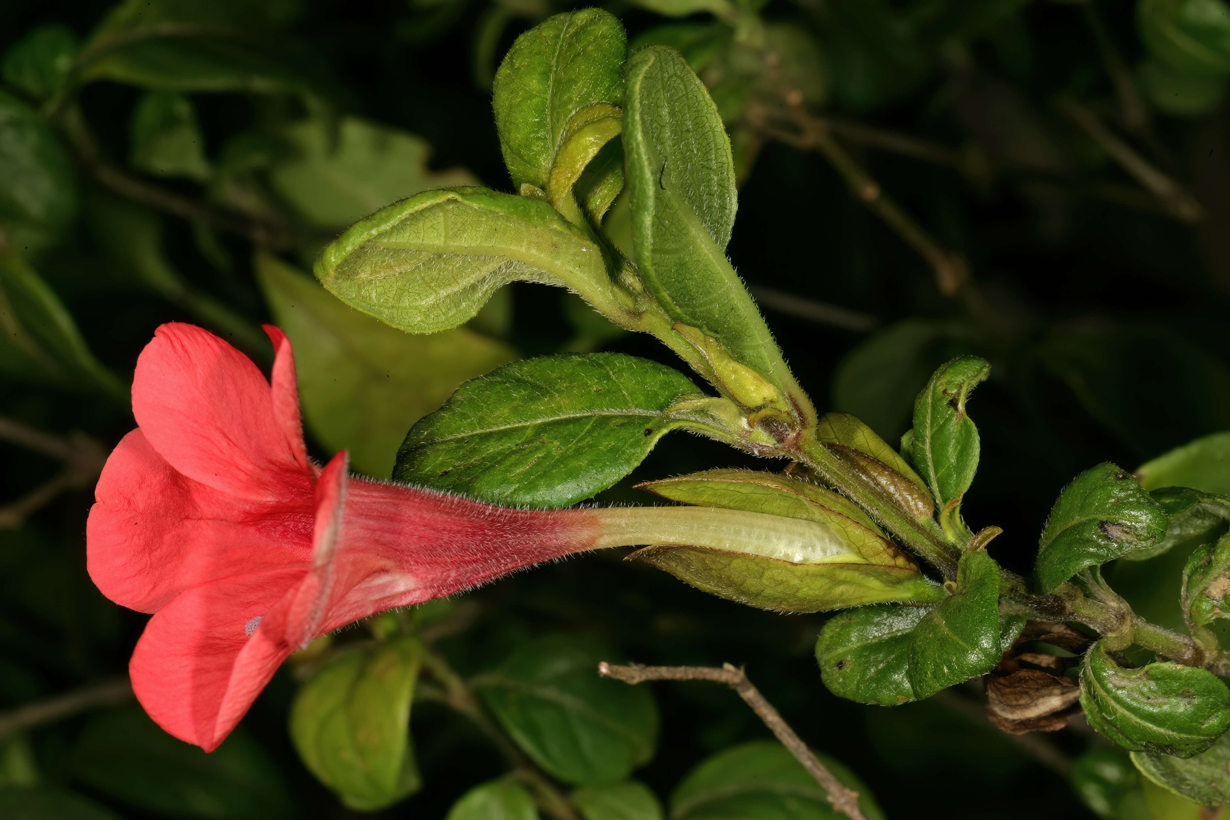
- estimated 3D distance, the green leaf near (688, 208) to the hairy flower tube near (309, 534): 3.7 cm.
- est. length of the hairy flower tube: 5.5 cm.
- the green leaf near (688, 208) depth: 10.9 cm.
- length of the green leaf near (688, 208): 2.4 cm.
